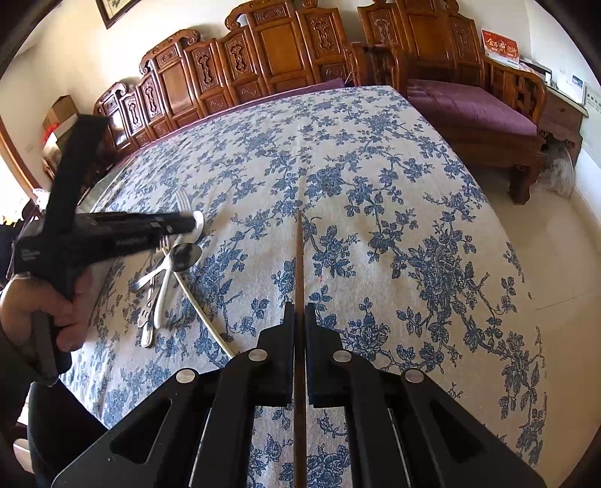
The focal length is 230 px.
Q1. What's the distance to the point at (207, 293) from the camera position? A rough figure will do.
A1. 9 in

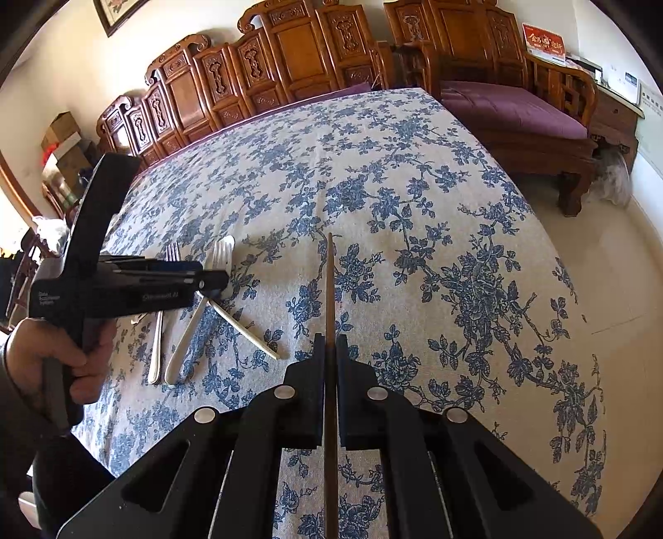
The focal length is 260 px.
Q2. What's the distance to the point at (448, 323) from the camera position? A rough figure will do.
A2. 6 in

